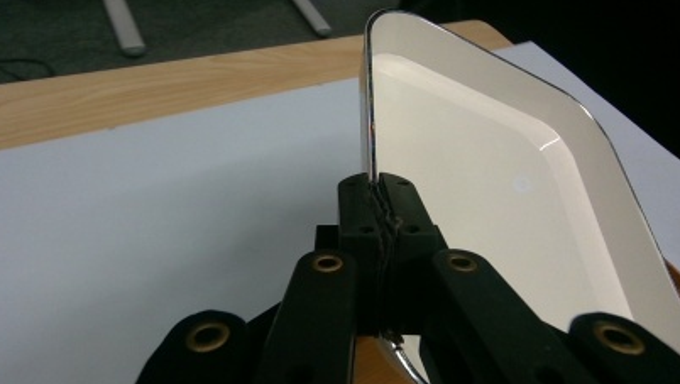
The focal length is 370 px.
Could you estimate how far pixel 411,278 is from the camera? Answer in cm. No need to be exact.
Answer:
8 centimeters
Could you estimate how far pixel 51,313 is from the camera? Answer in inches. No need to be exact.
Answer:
8 inches
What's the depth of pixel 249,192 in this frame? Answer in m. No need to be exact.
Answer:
0.29 meters
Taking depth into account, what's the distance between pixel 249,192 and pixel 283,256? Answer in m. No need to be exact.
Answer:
0.06 meters
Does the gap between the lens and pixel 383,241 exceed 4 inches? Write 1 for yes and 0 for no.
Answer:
0
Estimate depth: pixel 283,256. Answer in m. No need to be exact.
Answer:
0.26 meters
